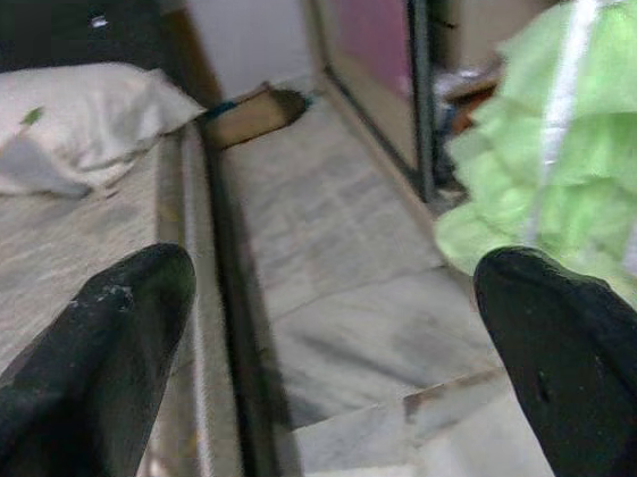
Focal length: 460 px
**Question:** Is the light green ruffled garment seen at (554, 139) further back in the scene than the surface at (432, 267)?
**Answer:** no

